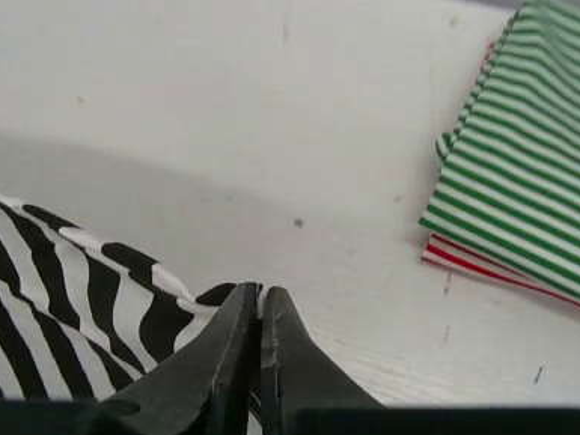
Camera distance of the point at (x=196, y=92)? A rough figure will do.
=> Approx. 472 millimetres
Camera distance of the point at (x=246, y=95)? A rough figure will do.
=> Approx. 467 millimetres
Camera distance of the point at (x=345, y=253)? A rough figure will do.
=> Approx. 418 millimetres
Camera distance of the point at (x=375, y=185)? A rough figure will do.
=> Approx. 433 millimetres
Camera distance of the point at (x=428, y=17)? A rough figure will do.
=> Approx. 477 millimetres
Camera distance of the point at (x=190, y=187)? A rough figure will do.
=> Approx. 445 millimetres
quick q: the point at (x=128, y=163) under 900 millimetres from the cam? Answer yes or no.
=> Yes
